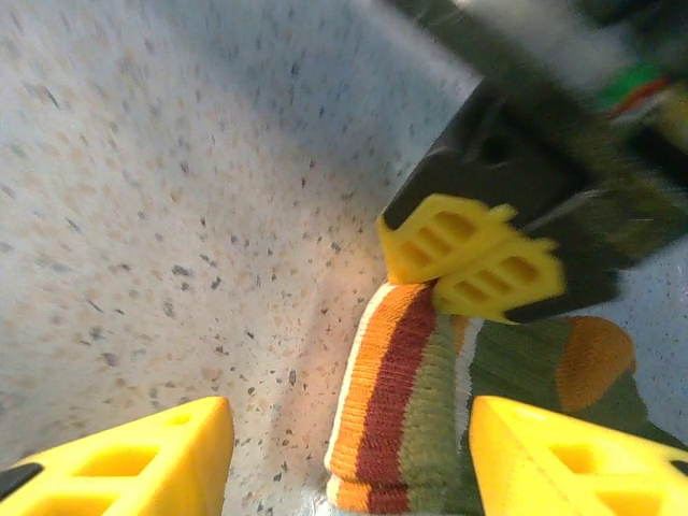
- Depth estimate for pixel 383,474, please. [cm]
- around 11.0 cm
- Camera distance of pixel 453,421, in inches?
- around 4.9 in
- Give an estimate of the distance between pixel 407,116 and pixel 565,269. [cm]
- around 11.6 cm
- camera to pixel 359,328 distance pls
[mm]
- around 143 mm
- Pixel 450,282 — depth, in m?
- around 0.122 m
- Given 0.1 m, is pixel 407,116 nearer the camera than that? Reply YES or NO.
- NO
